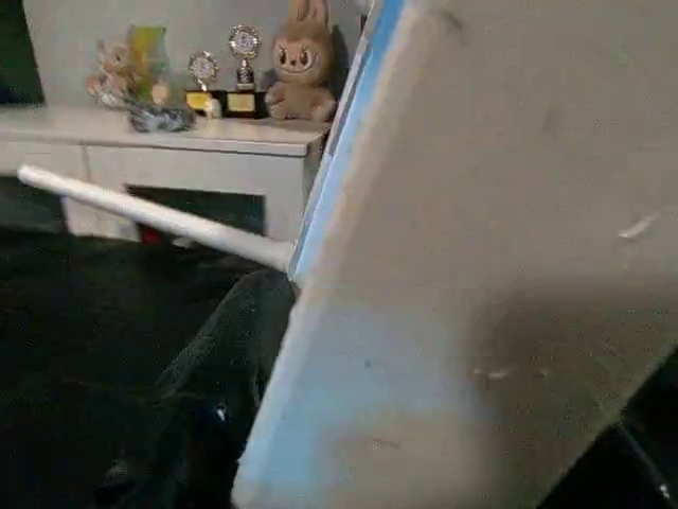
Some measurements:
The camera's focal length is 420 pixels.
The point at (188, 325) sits 46 cm from the camera.
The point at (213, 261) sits 61 cm from the camera.
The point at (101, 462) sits 30 cm from the camera.
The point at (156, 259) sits 62 cm from the camera.
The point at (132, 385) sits 37 cm from the camera.
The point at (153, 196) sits 66 cm from the camera.
